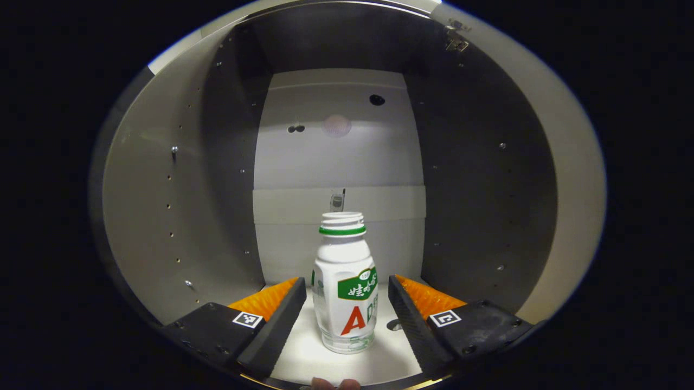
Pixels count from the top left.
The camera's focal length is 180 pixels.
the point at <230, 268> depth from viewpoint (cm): 20.2
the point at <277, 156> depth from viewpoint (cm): 31.6
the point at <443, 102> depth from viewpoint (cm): 21.8
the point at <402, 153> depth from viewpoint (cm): 34.1
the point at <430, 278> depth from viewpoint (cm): 29.0
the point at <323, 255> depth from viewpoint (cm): 13.4
